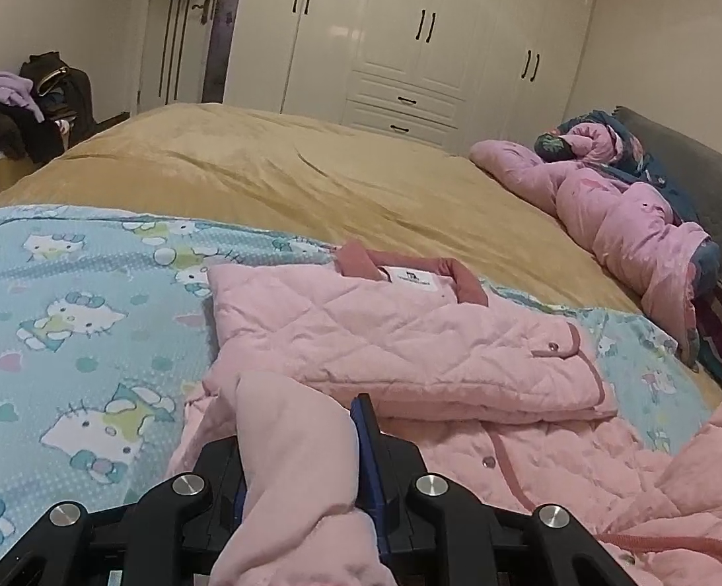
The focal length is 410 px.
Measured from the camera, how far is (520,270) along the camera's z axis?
2.663 ft

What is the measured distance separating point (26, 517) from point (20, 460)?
0.054 m

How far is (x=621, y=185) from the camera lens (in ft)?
3.932

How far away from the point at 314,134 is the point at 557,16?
2.271 metres

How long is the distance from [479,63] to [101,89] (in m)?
2.690

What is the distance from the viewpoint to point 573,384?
0.409m

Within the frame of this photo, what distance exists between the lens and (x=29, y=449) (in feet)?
0.747

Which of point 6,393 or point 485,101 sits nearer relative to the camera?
point 6,393

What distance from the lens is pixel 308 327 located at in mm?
385

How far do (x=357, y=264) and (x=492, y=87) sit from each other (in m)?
2.550

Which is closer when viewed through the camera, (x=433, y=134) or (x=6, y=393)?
(x=6, y=393)

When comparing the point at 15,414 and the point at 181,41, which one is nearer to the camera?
the point at 15,414

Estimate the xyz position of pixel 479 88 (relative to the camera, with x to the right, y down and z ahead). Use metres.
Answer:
(0.853, -1.401, 2.470)

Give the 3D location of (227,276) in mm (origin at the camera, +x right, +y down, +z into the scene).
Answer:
(-143, -18, 421)

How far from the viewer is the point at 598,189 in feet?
3.816

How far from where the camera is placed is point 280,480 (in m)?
0.079

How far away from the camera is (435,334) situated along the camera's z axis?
1.343ft
